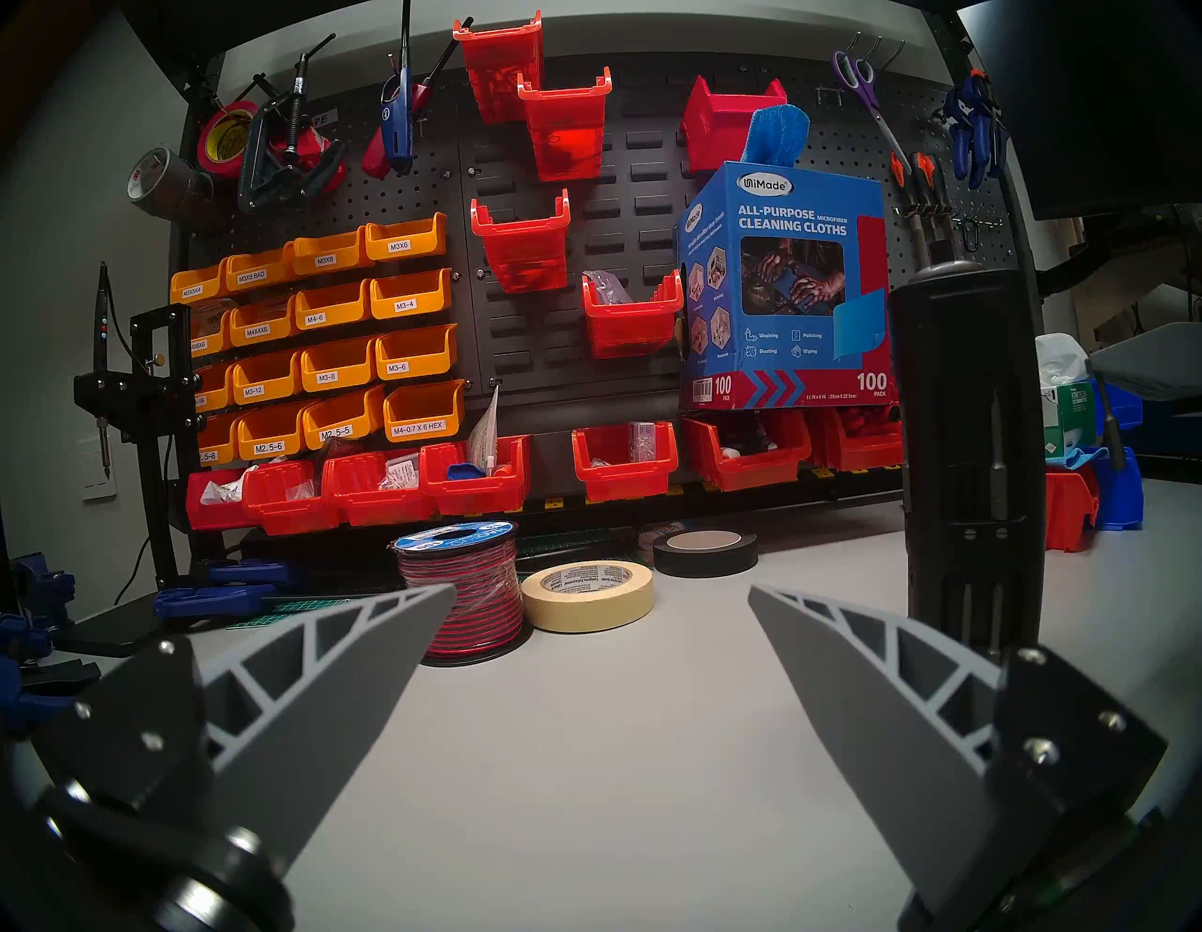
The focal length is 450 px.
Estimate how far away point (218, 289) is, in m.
0.523
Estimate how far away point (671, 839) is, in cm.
15.5
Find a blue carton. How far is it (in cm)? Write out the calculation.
Pixel: (782, 247)
Edge pixels: (784, 168), (788, 406)
Apparent size = sqrt((788 - 784)^2 + (406 - 168)^2) = 238 px
Actual size: about 23.3 cm
Distance from the camera = focal length * actual size / apparent size = 450 * 23.3 / 238 = 44.1 cm
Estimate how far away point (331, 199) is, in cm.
59.7
